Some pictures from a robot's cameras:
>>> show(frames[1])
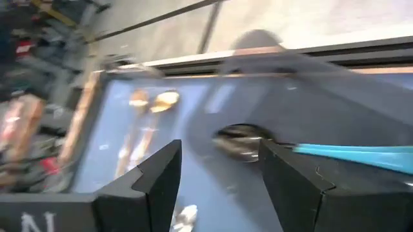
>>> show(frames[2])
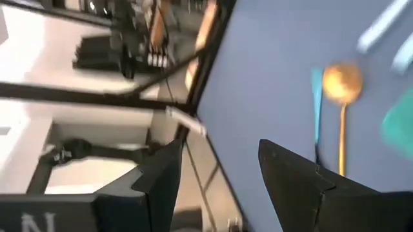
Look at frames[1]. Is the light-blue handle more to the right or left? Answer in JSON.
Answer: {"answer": "right"}
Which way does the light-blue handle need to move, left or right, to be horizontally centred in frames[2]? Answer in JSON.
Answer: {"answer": "left"}
